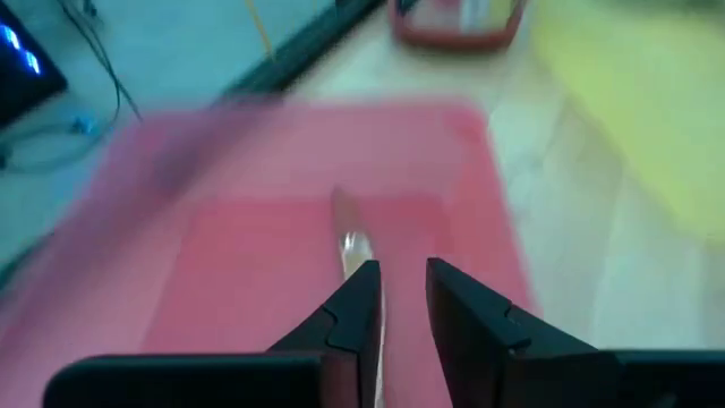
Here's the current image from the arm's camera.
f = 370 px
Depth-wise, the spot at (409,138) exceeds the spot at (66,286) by 6 centimetres.
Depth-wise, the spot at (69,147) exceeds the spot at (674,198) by 138 centimetres.
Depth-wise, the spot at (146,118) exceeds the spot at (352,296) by 11 centimetres.
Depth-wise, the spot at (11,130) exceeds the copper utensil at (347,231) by 146 centimetres.
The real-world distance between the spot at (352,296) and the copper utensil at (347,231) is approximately 14 centimetres.
